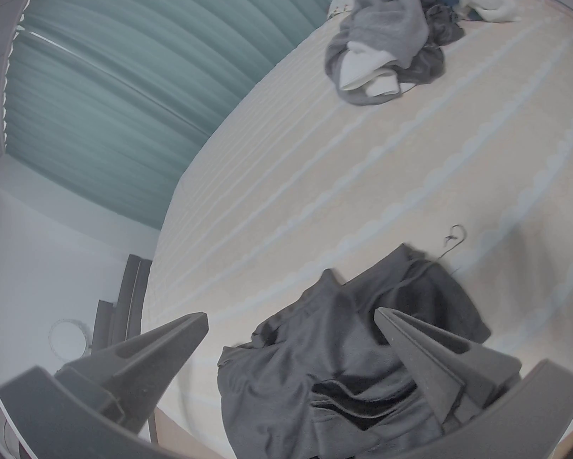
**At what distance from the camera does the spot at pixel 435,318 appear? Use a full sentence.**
The spot at pixel 435,318 sits 10.1 centimeters from the camera.

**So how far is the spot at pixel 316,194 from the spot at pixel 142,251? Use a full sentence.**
A string stretched from the spot at pixel 316,194 to the spot at pixel 142,251 would measure 257.8 centimeters.

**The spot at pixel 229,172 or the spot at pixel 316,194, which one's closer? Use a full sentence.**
Looking at the spot at pixel 316,194 and the spot at pixel 229,172, what sits nearer the lens is the spot at pixel 316,194.

